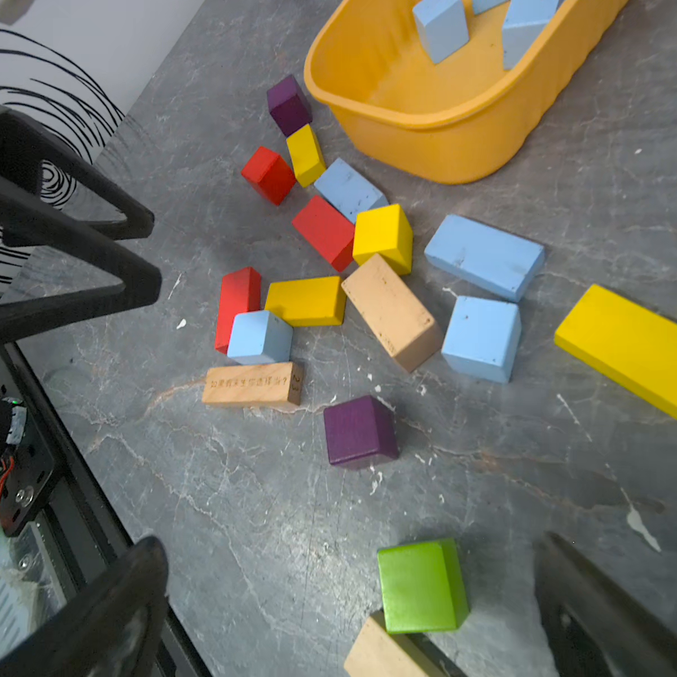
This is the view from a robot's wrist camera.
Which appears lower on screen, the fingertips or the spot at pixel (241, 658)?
The spot at pixel (241, 658).
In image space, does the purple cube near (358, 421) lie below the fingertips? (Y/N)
N.
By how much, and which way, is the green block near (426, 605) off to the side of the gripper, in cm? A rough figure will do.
Right 3 cm.
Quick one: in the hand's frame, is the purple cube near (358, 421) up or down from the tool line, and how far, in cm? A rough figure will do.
Down 4 cm.
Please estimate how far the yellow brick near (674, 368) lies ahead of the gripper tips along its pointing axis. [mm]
Roughly 74 mm.
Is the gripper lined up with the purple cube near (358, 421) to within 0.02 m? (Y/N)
N.
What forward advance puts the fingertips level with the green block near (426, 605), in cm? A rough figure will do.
Roughly 3 cm.
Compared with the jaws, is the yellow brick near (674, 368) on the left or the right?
Right.
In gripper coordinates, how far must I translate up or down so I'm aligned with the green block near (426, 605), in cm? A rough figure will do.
Down 7 cm.
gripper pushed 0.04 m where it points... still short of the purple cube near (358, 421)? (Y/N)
Y.
